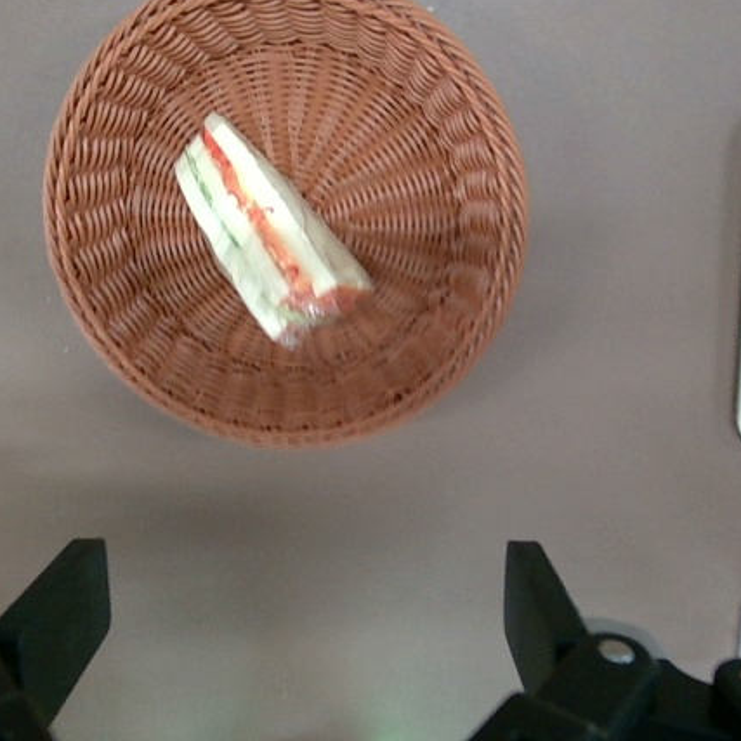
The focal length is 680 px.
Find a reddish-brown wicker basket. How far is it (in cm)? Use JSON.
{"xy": [115, 169], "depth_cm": 42.6}
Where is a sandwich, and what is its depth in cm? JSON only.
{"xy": [269, 235], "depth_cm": 36.4}
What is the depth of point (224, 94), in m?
0.424
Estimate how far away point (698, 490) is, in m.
0.533
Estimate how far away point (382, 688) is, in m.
0.592
